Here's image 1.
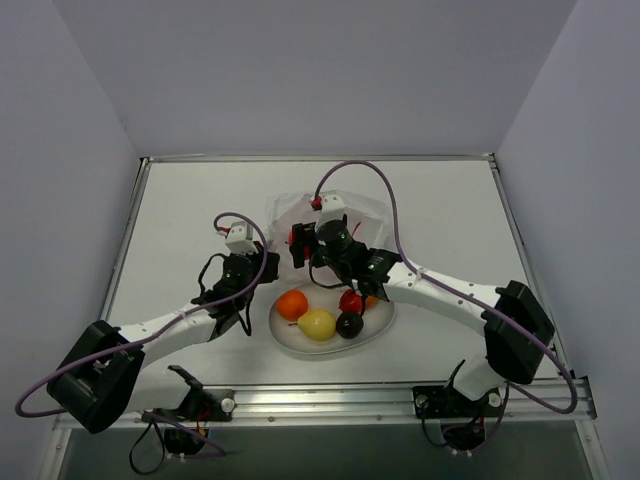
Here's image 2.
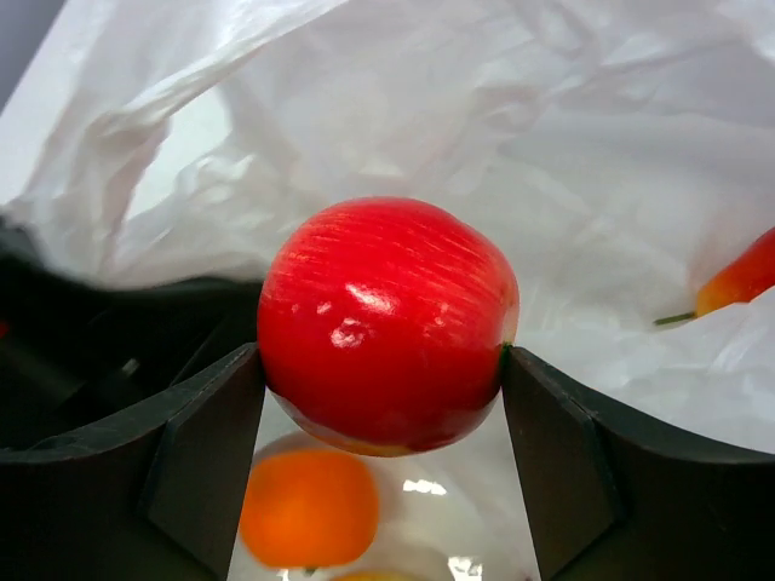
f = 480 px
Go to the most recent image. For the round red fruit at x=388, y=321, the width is 7.3 cm.
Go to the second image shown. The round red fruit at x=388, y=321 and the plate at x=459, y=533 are 19.9 cm apart.
